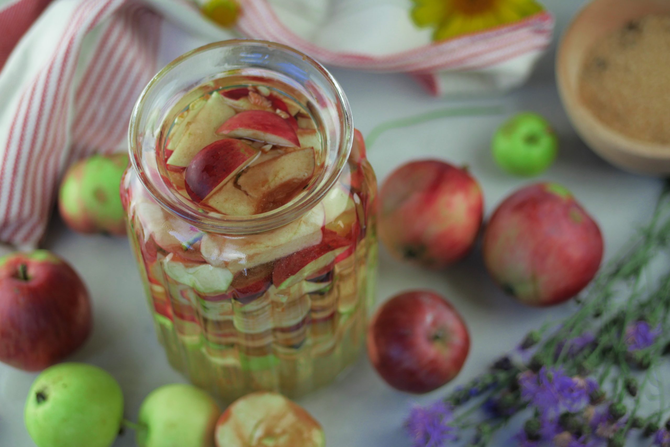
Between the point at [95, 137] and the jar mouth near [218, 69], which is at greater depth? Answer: the point at [95, 137]
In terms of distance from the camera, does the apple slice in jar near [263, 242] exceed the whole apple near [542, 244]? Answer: no
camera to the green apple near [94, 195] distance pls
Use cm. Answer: 61.2 cm
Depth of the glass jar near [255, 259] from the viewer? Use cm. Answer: 48.0 cm
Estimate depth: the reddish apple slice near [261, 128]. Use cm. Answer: 48.1 cm
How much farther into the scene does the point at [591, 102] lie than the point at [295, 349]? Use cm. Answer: 10.6 cm
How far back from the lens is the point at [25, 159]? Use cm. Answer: 61.3 cm
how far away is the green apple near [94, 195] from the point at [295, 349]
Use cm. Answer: 16.3 cm
